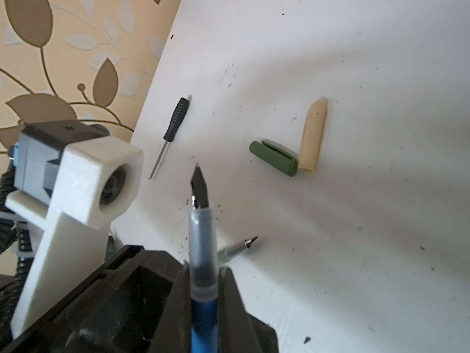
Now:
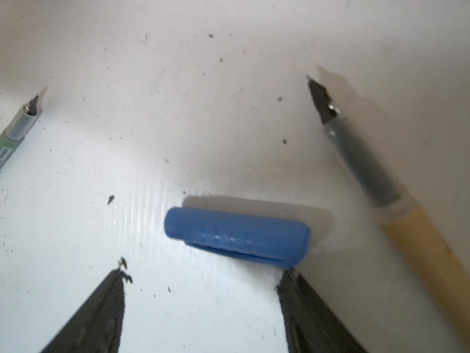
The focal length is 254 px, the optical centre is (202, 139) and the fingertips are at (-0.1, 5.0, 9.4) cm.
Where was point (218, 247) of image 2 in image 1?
out of view
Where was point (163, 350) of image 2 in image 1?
out of view
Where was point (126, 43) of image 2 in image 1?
[339, 226]
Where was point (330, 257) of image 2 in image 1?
out of view
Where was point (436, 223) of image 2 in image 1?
out of view
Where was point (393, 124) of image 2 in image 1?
out of view
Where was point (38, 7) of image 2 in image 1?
[268, 181]
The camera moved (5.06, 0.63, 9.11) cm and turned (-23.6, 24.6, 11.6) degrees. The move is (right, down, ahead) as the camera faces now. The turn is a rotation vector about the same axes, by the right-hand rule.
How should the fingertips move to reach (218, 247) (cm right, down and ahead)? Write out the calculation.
Same point in image 1: out of view, so can't triangulate
Depth ≈ 10.2 cm
Right of the camera ≈ 0.6 cm
Down from the camera ≈ 4.1 cm
From the fingertips = (right, down, depth) - fingertips = (0.6, 4.1, 10.2) - (-0.1, 5.0, 9.4) = (0.7, -0.9, 0.8) cm
Would closing now pinch that exact spot? maybe
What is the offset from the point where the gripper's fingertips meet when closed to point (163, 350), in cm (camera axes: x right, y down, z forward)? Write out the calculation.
Same point in image 1: out of view, so can't triangulate
Depth ≈ 13.4 cm
Right of the camera ≈ -2.1 cm
Down from the camera ≈ 10.4 cm
From the fingertips = (right, down, depth) - fingertips = (-2.1, 10.4, 13.4) - (-0.1, 5.0, 9.4) = (-2.0, 5.4, 4.0) cm
Would closing now pinch that exact spot? no
